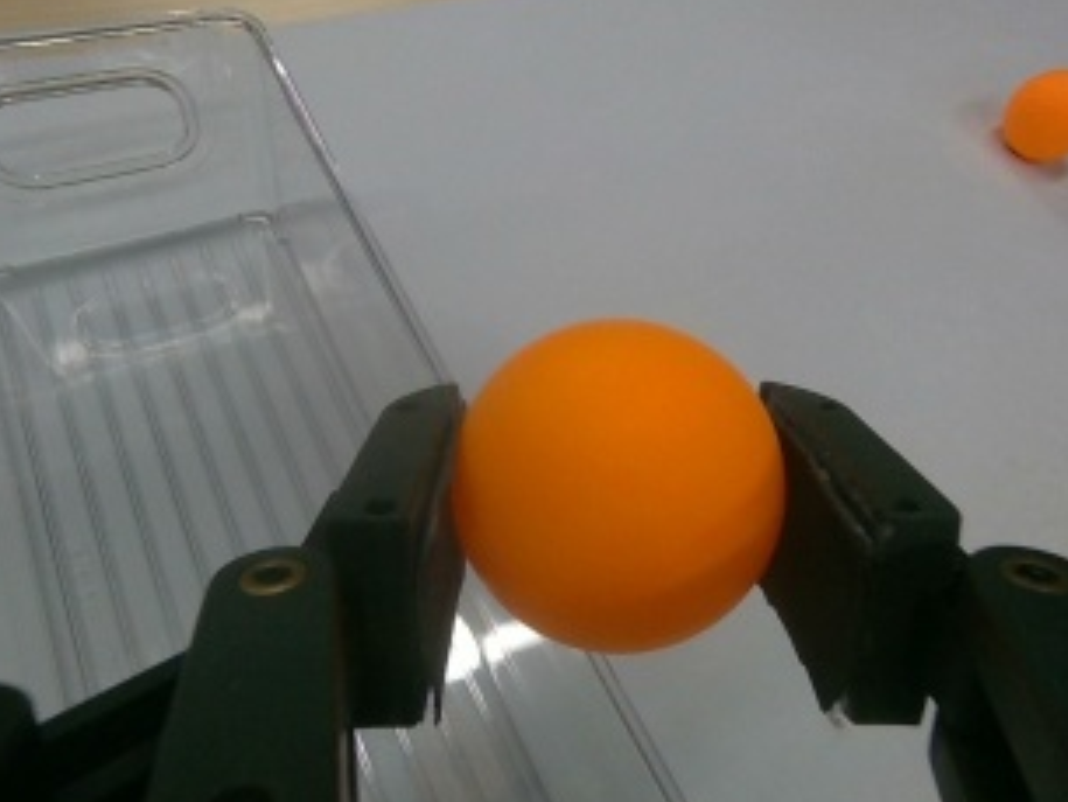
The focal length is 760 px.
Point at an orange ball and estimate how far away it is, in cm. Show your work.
Location: (1059, 106)
Opposite edges: (1053, 71), (1053, 159)
Size in pixels = 159 - 71 = 88 px
Actual size ~ 3.8 cm
Distance from the camera = focal length * actual size / size in pixels = 760 * 3.8 / 88 = 32.8 cm
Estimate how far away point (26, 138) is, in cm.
22.6
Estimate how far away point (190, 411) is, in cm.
22.0
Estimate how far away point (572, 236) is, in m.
0.285
